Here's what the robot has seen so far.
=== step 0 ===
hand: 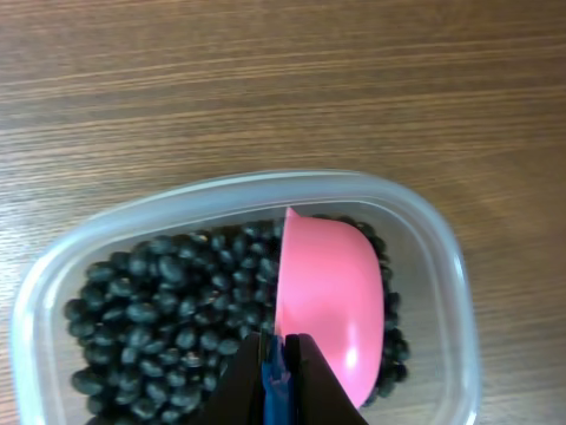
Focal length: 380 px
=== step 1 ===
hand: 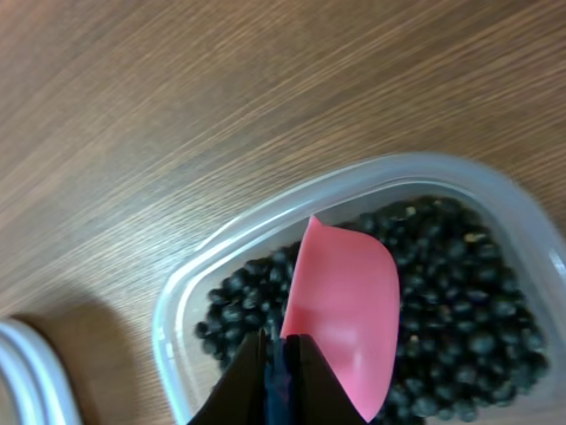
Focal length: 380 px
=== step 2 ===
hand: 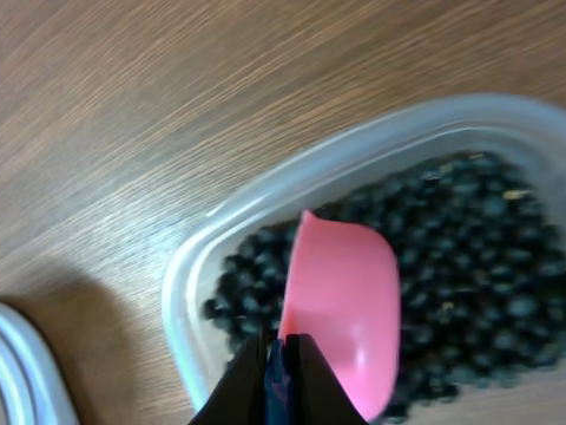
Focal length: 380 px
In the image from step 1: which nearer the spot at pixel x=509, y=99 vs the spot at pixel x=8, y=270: The spot at pixel x=509, y=99
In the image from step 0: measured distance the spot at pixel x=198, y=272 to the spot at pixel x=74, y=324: 2.0 in
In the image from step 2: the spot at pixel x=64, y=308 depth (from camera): 11.1 in
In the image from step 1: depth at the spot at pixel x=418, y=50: 7.4 in
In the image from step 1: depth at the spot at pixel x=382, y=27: 7.6 in
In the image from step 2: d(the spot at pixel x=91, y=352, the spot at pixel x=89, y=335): 0.5 in
